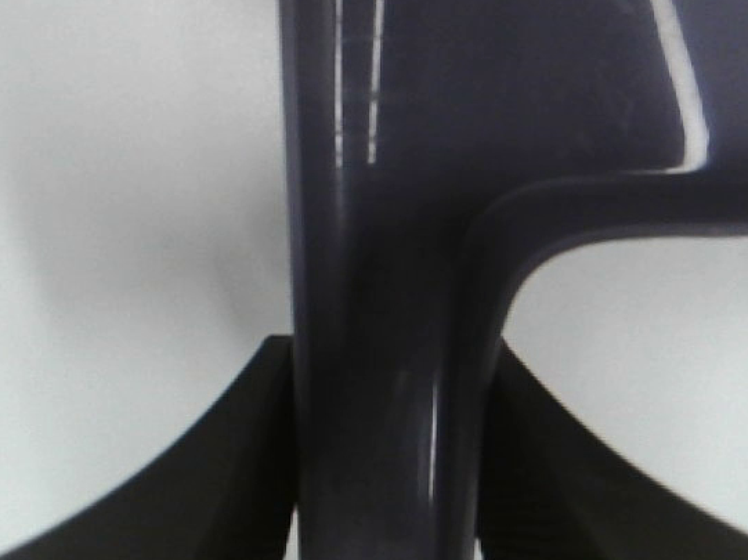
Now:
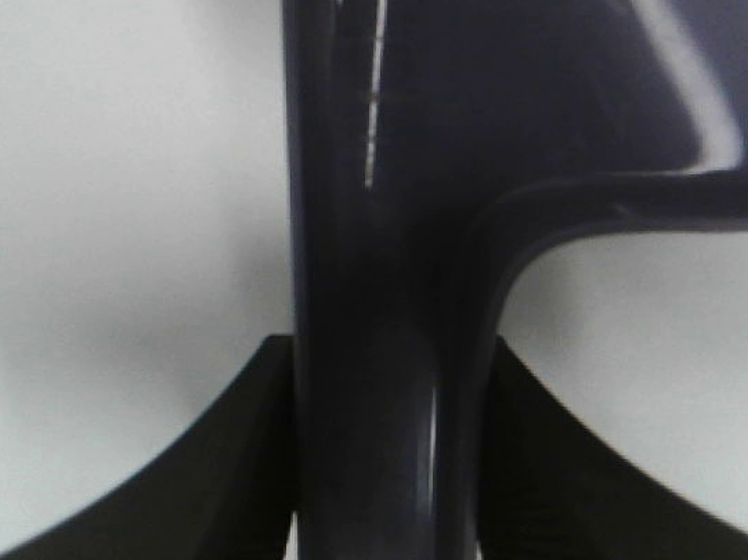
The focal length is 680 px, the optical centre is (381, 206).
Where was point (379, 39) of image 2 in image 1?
moved
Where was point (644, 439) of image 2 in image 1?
[603, 289]
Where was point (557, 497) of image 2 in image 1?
on the gripper
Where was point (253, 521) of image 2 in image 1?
on the gripper
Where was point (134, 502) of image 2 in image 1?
on the gripper
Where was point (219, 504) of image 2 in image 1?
on the gripper
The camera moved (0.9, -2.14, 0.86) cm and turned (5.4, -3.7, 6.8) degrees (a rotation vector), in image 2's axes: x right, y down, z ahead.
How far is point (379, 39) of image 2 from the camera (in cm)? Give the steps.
Match in image 1: it moved, so can't triangulate
Depth ≈ 11.5 cm
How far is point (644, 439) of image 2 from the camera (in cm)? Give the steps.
Match in image 1: (603, 289)
Lens distortion: small
With the camera's turn undone = (603, 289) rotated by (-5.4, 3.7, -6.8) degrees = (669, 327)
Parallax in y = 327 − 439 = -112 px
Pixels from centre = 327 − 206 = 121 px
Depth = (focal length × move down − pixels from centre × move ahead) ÷ parallax = (680 × (-2.14) − 121 × 0.86) ÷ (-112) = (-1455.2 − 104.06) ÷ (-112) = -1559.26 ÷ (-112) = 13.9 cm
